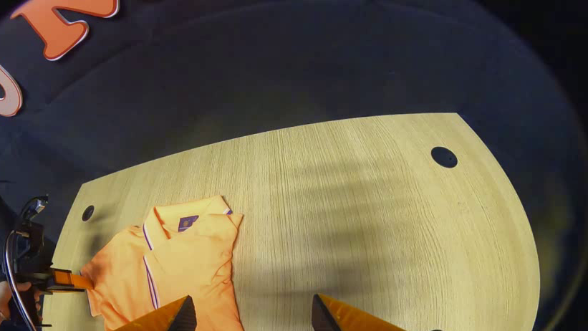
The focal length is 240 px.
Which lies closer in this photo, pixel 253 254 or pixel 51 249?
pixel 253 254

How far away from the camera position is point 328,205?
341mm

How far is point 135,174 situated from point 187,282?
38.3 centimetres

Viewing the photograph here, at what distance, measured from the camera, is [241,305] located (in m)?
0.240

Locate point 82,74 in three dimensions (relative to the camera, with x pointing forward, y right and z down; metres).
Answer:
(0.247, -0.347, -0.217)

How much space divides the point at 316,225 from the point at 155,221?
28.8 cm

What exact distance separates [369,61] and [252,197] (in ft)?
1.093

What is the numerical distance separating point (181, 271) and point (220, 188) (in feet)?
0.599

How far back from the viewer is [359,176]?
0.372m

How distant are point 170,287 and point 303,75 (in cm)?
44.2

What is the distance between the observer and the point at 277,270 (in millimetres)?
275

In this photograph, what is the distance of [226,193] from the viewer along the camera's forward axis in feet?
1.286

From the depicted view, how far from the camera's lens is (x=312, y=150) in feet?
1.425

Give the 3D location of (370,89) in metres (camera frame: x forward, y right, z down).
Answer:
(0.402, 0.149, -0.167)

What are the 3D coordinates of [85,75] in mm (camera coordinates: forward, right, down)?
(254, -343, -213)

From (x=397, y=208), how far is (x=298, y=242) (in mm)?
159

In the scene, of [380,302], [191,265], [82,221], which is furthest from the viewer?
[82,221]

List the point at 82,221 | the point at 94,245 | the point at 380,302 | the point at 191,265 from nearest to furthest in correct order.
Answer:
1. the point at 380,302
2. the point at 191,265
3. the point at 94,245
4. the point at 82,221

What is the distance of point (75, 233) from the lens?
0.379m

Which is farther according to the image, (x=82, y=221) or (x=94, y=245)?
(x=82, y=221)

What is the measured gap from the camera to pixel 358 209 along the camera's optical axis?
32.7 centimetres

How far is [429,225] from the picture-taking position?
287mm

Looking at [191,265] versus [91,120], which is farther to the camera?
[91,120]
